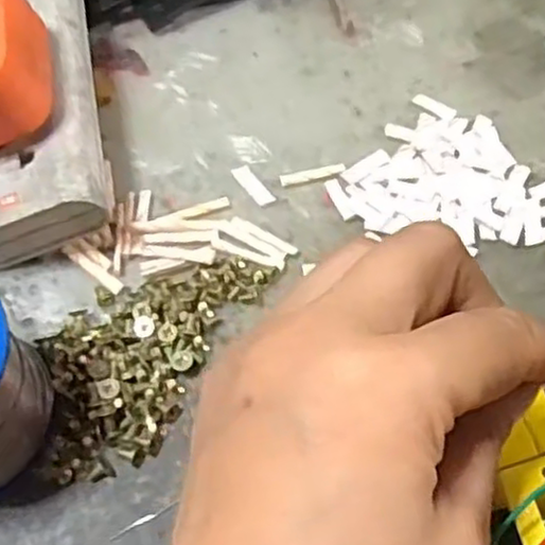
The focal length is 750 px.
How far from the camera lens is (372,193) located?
32.0 cm

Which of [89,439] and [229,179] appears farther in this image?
[229,179]

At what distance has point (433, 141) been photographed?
33.1 cm

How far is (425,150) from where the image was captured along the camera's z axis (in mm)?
331

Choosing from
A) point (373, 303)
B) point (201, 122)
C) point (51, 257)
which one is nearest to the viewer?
point (373, 303)

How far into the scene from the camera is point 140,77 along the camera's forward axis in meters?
0.356

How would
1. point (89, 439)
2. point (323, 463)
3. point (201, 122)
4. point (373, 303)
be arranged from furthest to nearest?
point (201, 122) > point (89, 439) > point (373, 303) > point (323, 463)

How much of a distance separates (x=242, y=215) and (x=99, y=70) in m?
0.104

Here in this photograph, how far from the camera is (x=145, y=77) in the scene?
35.6 centimetres

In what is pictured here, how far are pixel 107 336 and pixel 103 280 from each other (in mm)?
28

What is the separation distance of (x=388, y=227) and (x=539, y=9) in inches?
6.21

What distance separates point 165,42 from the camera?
36.7 cm

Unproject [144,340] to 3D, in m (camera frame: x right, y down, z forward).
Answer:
(-0.047, 0.026, 0.284)

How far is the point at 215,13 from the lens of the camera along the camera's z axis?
378mm

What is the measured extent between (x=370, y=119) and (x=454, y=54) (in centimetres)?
5.9

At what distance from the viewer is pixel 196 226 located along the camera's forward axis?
12.37 inches

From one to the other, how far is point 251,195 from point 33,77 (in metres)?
0.096

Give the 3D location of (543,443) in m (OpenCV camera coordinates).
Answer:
(0.084, 0.053, 0.228)

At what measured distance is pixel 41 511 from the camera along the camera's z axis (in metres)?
0.263

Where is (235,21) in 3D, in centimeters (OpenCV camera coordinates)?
(-1.8, -12.3, 37.4)

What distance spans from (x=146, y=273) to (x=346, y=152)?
10.3 centimetres

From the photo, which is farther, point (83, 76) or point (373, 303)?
point (83, 76)

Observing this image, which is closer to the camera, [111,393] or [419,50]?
[111,393]
